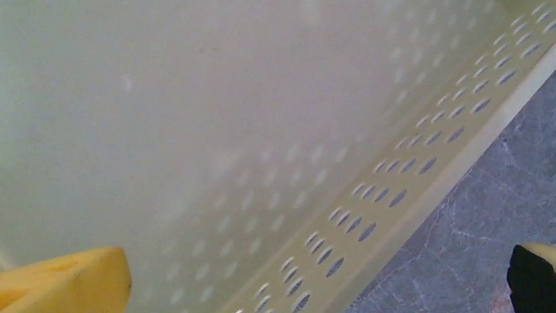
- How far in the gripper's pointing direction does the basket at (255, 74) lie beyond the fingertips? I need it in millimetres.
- 114 mm
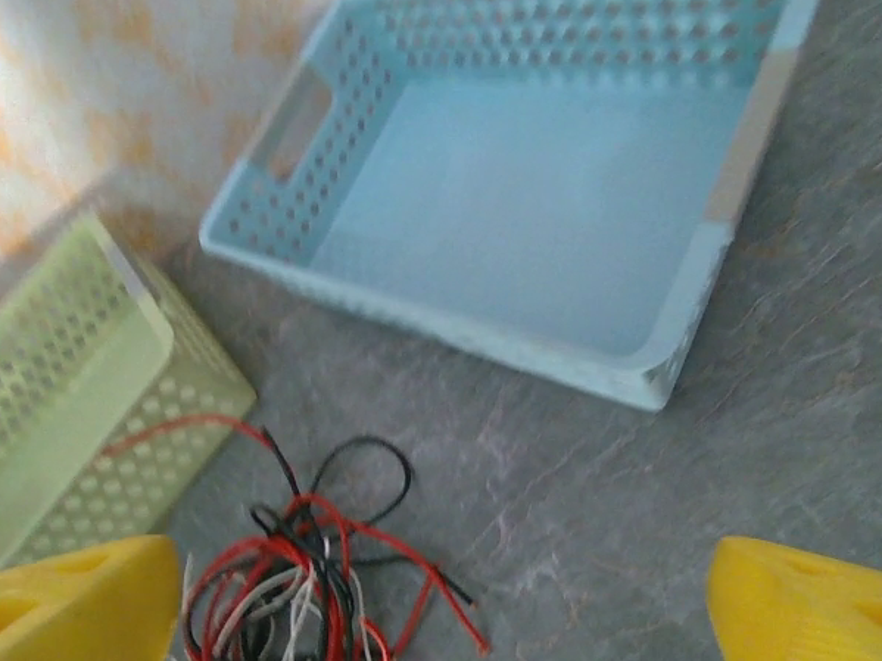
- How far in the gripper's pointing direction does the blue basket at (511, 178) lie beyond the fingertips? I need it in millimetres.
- 306 mm
